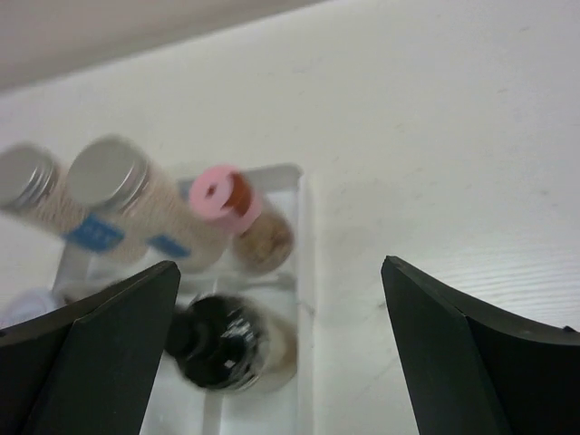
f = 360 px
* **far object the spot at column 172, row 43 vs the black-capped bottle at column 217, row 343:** spot at column 172, row 43
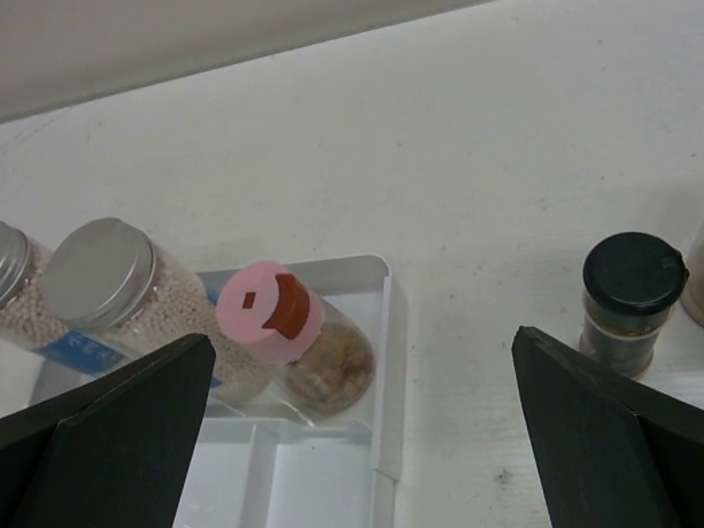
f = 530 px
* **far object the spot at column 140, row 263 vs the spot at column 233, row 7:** spot at column 233, row 7
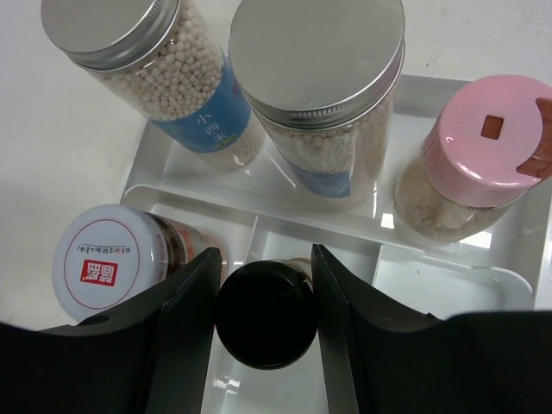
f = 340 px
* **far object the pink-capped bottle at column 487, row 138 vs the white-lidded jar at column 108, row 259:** white-lidded jar
